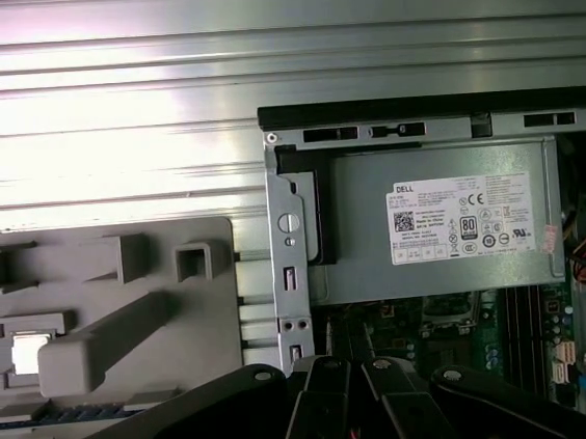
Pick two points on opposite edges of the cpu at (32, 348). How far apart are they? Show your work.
True size: about 3.4 cm
Opposite edges: (31, 373), (33, 333)
Size in pixels = sqrt((33 - 31)^2 + (373 - 333)^2) = 40 px
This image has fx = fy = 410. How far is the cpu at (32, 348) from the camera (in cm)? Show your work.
Depth = focal length * true size / size in pixels = 410 * 3.4 / 40 = 34.9 cm
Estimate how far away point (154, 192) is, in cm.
36.6
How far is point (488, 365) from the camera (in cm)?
36.2
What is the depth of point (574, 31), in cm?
37.2
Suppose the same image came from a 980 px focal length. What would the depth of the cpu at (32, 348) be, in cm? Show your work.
Depth = focal length * true size / size in pixels = 980 * 3.4 / 40 = 83.3 cm
